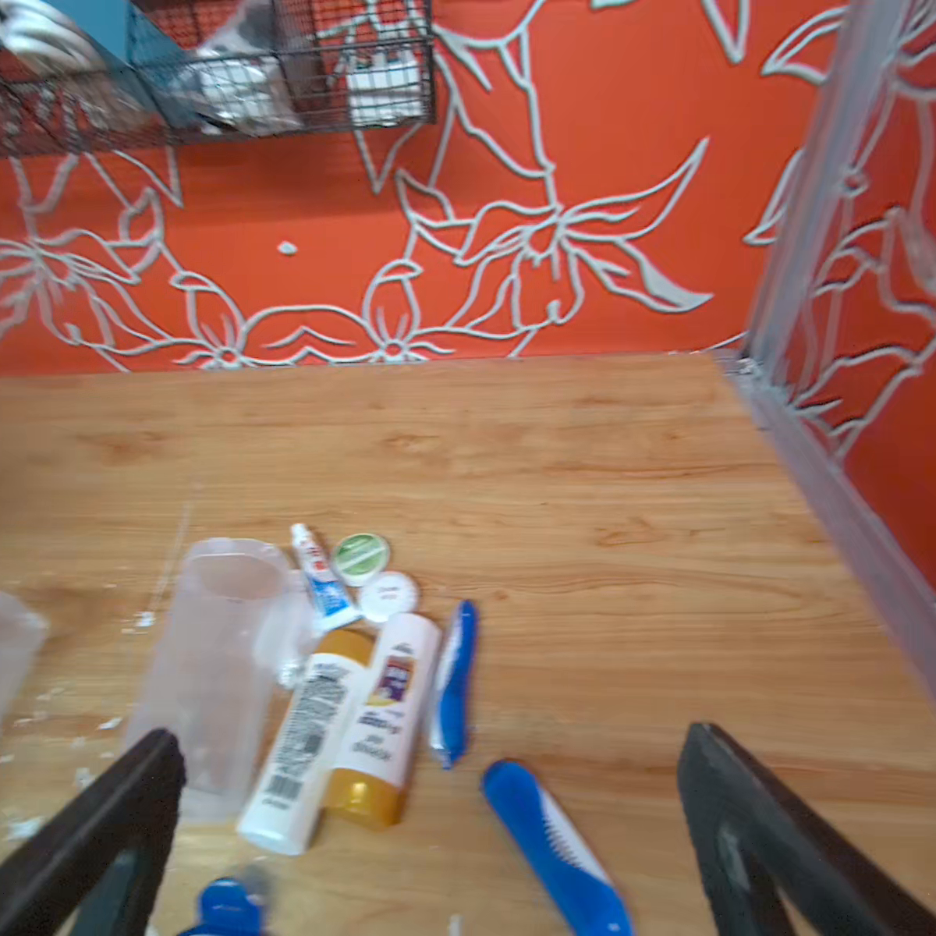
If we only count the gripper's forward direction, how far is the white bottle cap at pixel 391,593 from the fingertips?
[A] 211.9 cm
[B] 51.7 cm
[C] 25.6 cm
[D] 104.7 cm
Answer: C
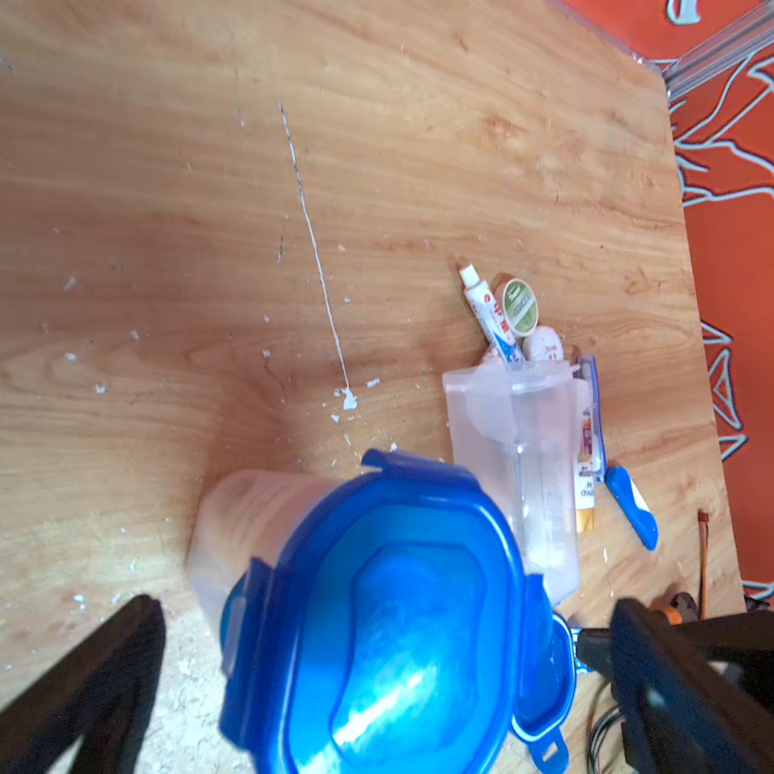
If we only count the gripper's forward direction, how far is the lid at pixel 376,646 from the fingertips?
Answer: 0.5 cm.
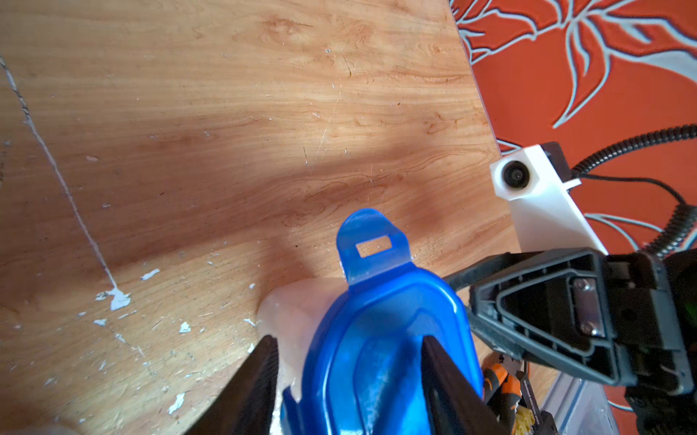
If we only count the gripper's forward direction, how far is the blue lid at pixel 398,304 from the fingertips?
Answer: 0.6 cm.
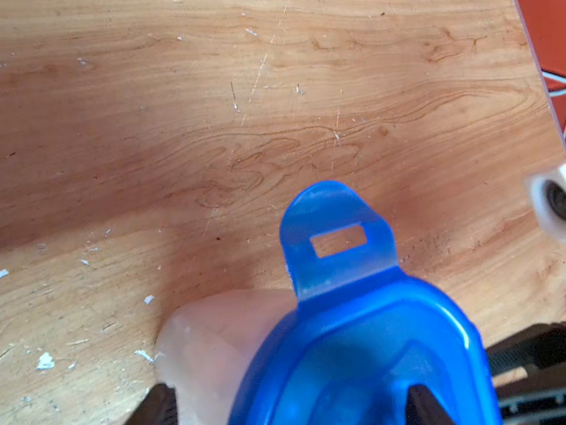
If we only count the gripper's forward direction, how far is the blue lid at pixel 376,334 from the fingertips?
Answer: 0.8 cm.
